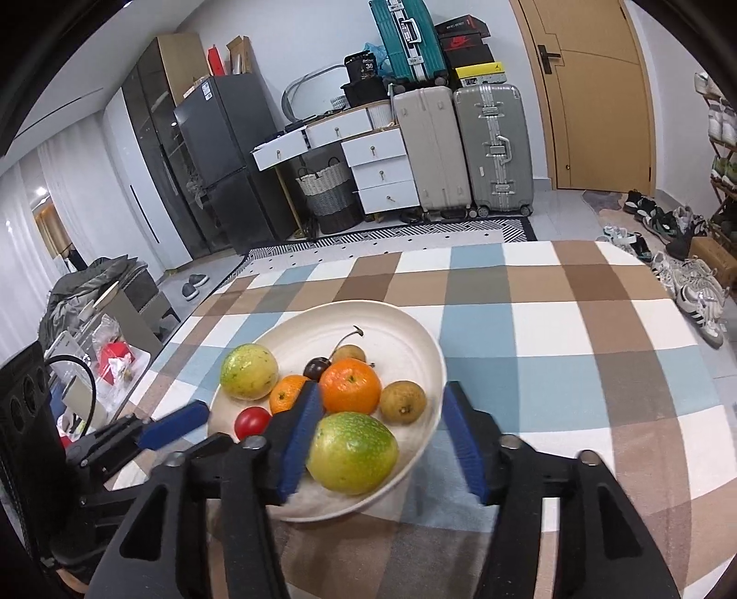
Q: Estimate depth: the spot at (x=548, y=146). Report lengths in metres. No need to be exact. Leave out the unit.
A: 1.4
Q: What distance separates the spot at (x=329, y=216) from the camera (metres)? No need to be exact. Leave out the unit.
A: 1.7
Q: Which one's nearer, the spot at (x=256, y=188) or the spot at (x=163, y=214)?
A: spot at (x=256, y=188)
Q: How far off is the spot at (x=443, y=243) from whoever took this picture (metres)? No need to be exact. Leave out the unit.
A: 1.3
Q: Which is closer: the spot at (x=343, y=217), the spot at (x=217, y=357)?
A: spot at (x=217, y=357)
